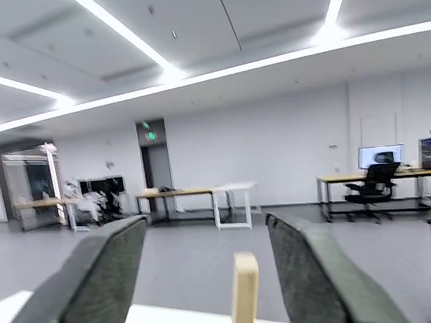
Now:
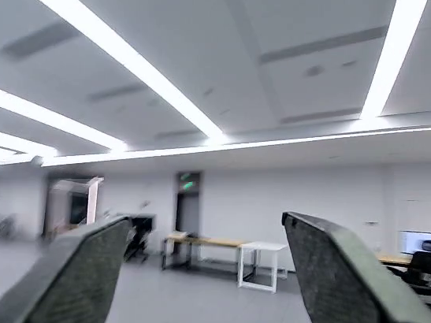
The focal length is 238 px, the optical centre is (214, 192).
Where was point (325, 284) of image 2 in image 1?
on the gripper
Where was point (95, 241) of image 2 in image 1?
on the gripper
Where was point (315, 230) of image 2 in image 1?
on the gripper
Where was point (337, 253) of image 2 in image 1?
on the gripper
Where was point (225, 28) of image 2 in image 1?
out of view
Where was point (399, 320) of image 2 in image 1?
on the gripper
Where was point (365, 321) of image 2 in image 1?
on the gripper
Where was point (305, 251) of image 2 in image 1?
on the gripper
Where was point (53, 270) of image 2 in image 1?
on the gripper
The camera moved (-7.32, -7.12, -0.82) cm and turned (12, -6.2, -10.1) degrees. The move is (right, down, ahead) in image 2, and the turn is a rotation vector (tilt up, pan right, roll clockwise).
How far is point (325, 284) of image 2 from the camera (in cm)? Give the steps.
Match in image 1: it moves with the camera, so can't triangulate
Estimated depth ≈ 7.1 cm
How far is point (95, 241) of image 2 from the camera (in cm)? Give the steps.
Match in image 1: it moves with the camera, so can't triangulate
Estimated depth ≈ 6.9 cm
